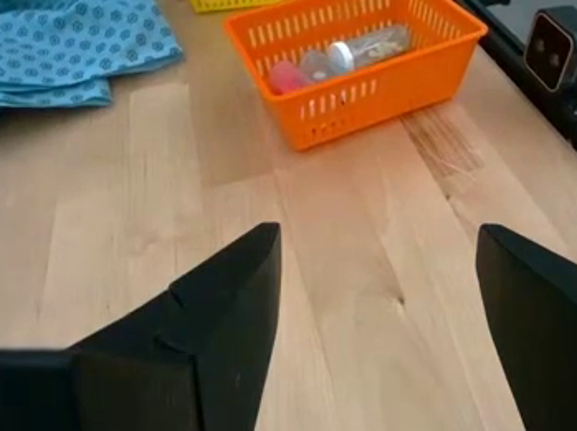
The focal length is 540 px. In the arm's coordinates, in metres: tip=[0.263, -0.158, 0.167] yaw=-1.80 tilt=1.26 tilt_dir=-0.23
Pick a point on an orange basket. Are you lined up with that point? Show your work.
Orange basket: at (362, 98)
Where the gripper would land if lowered straight down: below the picture
Gap right in the picture ~ 0.012 m
Gap up in the picture ~ 0.229 m
Picture right, in the arm's axes = (cos(yaw), sin(yaw)) = (cos(-1.80), sin(-1.80)) = (-0.227, -0.974)
Picture up, in the arm's axes = (-sin(yaw), cos(yaw)) = (0.974, -0.227)
Move = gap right * picture right + gap up * picture up = 0.012 * (-0.227, -0.974) + 0.229 * (0.974, -0.227) = (0.220, -0.064) m
Target = tip + move = (0.263, -0.158) + (0.220, -0.064) = (0.483, -0.222) m
Length of the move = sqrt(0.220**2 + (-0.064)**2) = 0.229 m
Lined up (within 0.02 m)? 0.229 >= 0.02, so no
